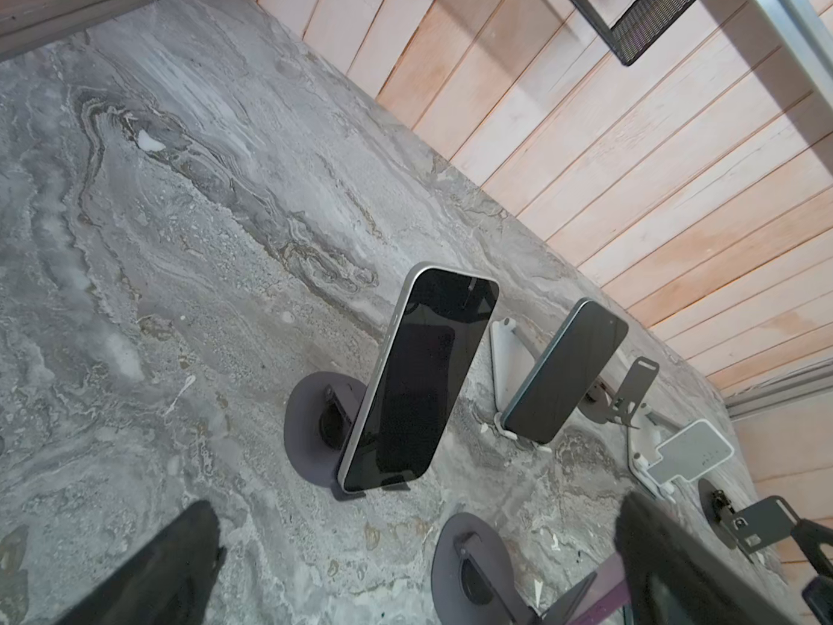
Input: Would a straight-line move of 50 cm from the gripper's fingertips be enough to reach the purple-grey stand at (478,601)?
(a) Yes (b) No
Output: a
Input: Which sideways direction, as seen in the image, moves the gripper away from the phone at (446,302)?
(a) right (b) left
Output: b
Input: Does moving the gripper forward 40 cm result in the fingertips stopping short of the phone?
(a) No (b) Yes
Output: a
